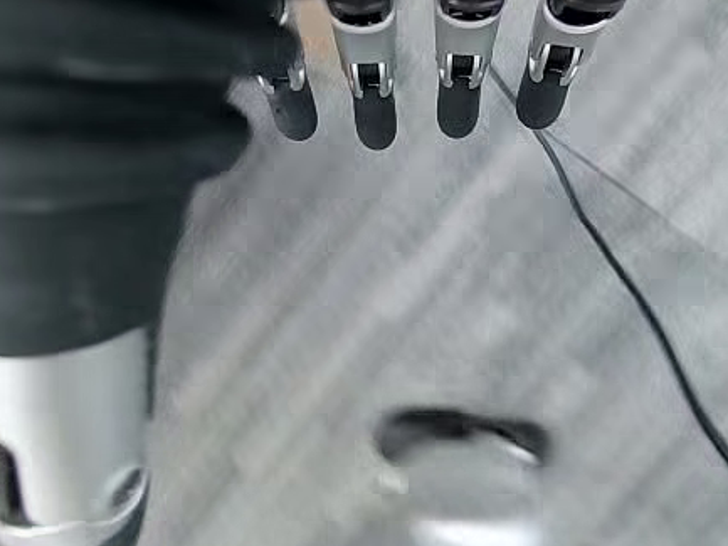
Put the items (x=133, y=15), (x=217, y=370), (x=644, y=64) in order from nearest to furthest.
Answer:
(x=133, y=15), (x=644, y=64), (x=217, y=370)

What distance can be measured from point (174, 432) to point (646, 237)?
583 mm

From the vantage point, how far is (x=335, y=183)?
0.611 meters

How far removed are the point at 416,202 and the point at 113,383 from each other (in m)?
0.534

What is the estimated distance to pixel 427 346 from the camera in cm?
59.3

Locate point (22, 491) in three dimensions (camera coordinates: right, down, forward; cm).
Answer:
(-5.1, 3.2, 7.9)

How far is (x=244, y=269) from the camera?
0.637 m

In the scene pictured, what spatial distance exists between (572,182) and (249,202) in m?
0.365

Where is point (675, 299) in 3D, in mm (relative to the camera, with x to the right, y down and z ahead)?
(313, 27, 542)

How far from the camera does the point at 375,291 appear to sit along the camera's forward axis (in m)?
0.604

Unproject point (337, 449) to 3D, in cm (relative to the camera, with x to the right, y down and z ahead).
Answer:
(-3.1, 20.2, 61.7)

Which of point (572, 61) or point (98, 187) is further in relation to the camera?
point (572, 61)

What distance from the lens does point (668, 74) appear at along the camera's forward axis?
53.4 centimetres

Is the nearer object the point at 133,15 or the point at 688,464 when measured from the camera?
the point at 133,15

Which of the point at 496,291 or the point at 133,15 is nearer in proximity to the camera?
the point at 133,15

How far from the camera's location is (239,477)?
2.109ft

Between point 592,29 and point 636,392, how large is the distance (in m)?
0.513

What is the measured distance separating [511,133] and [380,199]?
6.22 inches

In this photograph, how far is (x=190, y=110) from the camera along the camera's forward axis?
49 mm

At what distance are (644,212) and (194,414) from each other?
55.8 centimetres

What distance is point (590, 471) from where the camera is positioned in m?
0.563

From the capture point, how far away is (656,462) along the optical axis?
0.551m

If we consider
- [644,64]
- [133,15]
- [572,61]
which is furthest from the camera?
[644,64]
